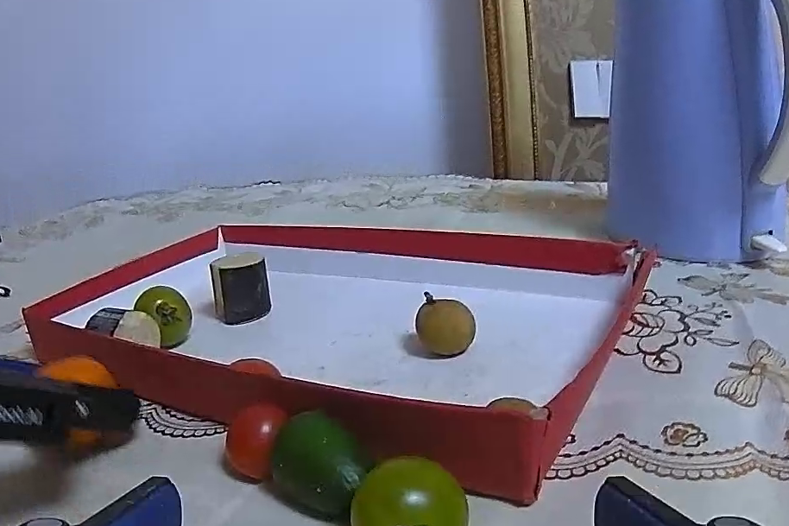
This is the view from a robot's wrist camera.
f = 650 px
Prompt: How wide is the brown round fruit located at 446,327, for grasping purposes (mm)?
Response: Around 29 mm across.

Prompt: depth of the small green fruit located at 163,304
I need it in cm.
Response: Somewhere near 33.6 cm.

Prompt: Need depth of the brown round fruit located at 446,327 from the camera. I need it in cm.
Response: It's 30.3 cm away.

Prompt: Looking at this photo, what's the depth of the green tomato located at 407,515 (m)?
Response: 0.172 m.

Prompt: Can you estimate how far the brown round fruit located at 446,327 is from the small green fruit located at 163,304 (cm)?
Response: My estimate is 15.3 cm.

